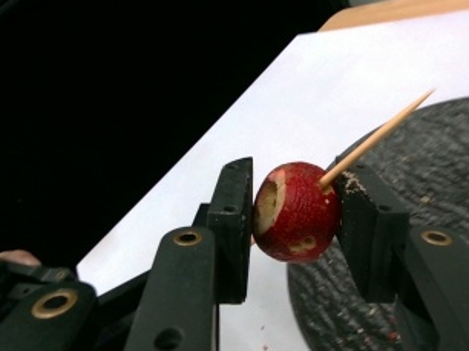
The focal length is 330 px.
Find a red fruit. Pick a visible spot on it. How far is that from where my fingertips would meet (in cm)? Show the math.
Where the fingertips would meet: pixel (296, 186), depth ≈ 11.2 cm
Red fruit: pixel (296, 209), depth ≈ 8.8 cm
Ahead = object depth - fingertip depth = 8.8 - 11.2 = -2.4 cm
Right of the fingertips ≈ -0.2 cm
Down from the fingertips ≈ 0.5 cm
Straight-line distance = √(ahead² + right² + down²) = √((-2.4)² + (-0.2)² + 0.5²) = 2.5 cm
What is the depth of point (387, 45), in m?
0.391
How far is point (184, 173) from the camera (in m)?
0.472
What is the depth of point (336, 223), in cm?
9.3
